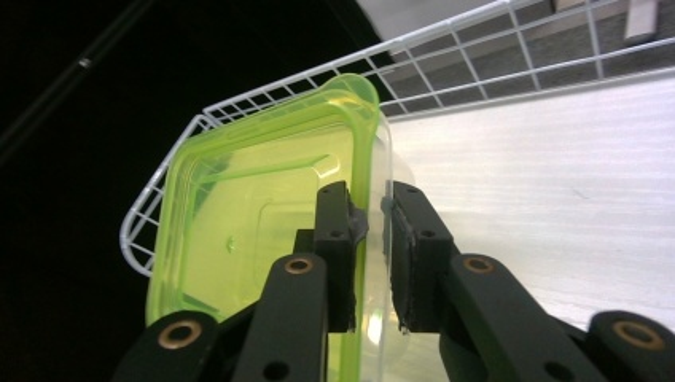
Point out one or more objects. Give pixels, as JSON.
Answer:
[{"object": "lime-green lid", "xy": [255, 231]}]

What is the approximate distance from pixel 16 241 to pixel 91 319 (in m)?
0.304

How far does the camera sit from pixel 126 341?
109.9cm

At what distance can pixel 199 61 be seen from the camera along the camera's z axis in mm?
1166

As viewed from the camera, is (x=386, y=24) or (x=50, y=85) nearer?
(x=50, y=85)

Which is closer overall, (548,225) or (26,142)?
(548,225)

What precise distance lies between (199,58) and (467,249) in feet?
4.060

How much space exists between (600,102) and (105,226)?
3.955ft

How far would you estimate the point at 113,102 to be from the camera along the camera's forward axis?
3.276 feet

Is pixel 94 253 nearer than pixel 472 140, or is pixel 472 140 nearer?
pixel 472 140

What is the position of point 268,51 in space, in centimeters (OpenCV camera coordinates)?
(-26.3, -53.2, 132.3)

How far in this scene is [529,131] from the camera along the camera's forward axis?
15.8 cm

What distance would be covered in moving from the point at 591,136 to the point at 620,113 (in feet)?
0.044

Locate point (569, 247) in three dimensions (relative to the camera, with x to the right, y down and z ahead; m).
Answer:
(0.082, 0.020, 0.121)

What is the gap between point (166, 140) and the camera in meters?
1.125

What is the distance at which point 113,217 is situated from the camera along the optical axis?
1.043 metres

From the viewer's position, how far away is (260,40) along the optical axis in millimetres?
1290

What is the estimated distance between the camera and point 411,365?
11.5 centimetres
